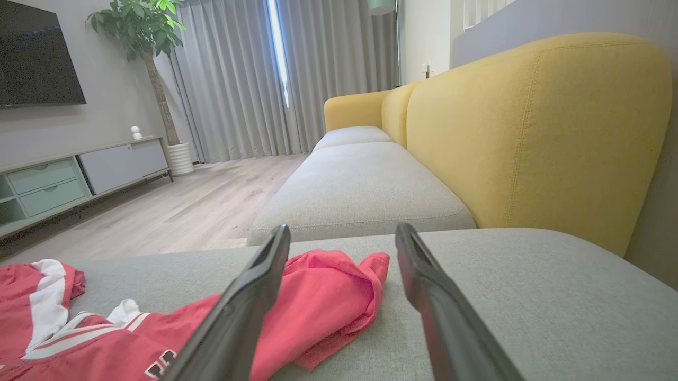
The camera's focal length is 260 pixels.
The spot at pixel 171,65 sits 333.8 cm from the camera.
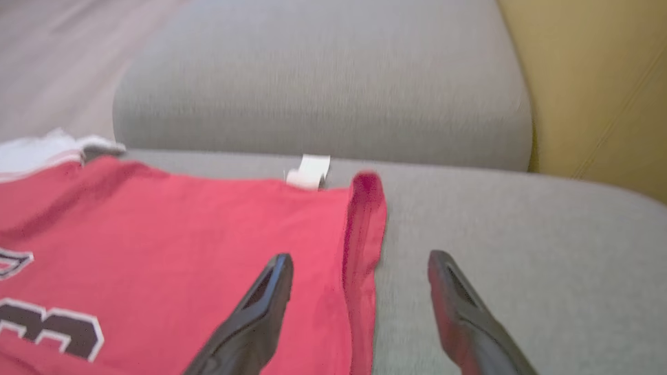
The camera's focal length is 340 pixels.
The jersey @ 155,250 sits 22.3 cm from the camera.
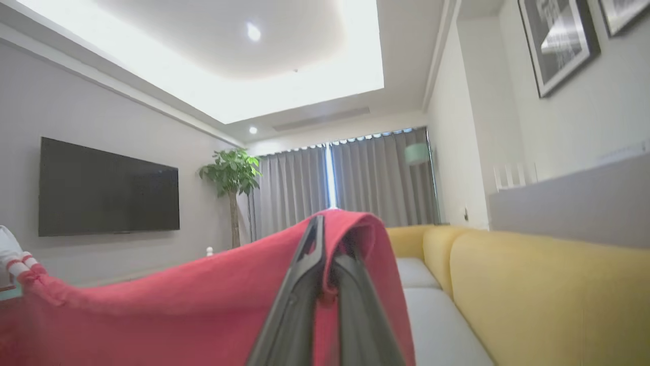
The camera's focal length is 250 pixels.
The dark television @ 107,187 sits 207.9 cm from the camera.
